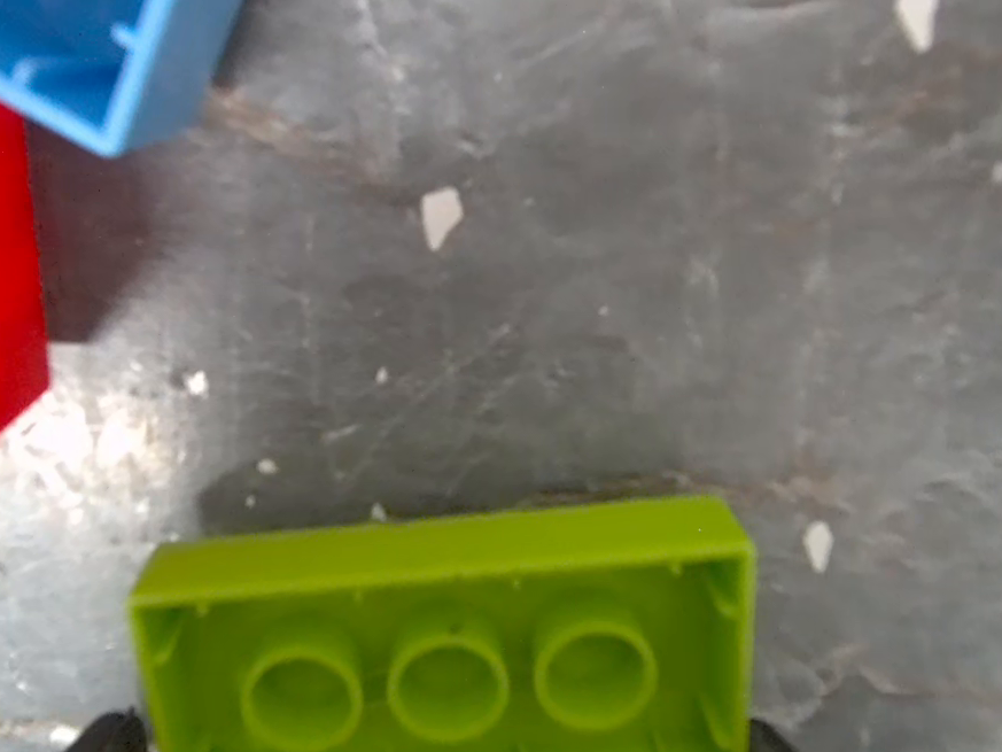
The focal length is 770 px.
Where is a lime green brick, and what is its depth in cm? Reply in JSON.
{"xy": [487, 668], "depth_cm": 8.6}
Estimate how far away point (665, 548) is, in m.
0.08
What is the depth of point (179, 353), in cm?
8.5
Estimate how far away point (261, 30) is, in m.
0.08
